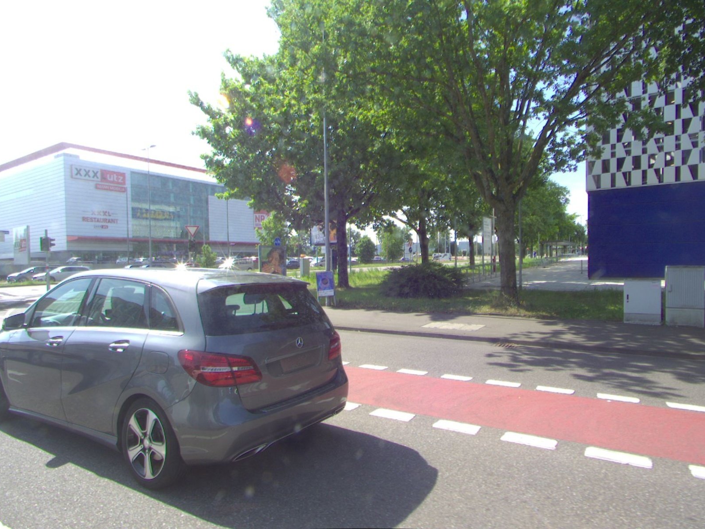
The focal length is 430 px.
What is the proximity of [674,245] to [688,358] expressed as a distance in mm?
17975

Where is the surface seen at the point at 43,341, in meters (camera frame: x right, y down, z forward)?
(-2.73, 0.66, 3.88)

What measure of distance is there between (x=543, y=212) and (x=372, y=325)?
47.9 meters

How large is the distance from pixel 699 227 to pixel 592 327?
16155mm

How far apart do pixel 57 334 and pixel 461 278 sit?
17541 millimetres

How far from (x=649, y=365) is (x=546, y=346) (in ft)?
6.73

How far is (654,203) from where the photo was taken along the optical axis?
73.7 feet

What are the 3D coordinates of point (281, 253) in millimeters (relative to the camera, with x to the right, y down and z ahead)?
(-3673, -535, 22601)

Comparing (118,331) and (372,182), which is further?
(372,182)

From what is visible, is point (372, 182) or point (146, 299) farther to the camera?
point (372, 182)

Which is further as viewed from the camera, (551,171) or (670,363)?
(551,171)

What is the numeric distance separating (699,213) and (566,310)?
14832 millimetres

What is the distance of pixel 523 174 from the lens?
13.9 m

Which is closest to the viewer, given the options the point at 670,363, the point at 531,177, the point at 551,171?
the point at 670,363

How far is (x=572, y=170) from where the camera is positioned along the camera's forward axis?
52.7ft

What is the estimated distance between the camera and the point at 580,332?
10009mm

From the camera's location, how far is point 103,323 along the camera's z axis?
383 cm

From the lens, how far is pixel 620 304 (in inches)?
521

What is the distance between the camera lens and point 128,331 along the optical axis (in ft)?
10.4

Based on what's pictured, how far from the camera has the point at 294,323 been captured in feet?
11.4

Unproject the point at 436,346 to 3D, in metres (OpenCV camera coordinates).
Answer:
(1.78, 1.66, 9.10)

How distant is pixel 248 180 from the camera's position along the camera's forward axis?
21259 mm

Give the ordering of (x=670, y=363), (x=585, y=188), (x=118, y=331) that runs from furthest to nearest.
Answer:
1. (x=585, y=188)
2. (x=670, y=363)
3. (x=118, y=331)
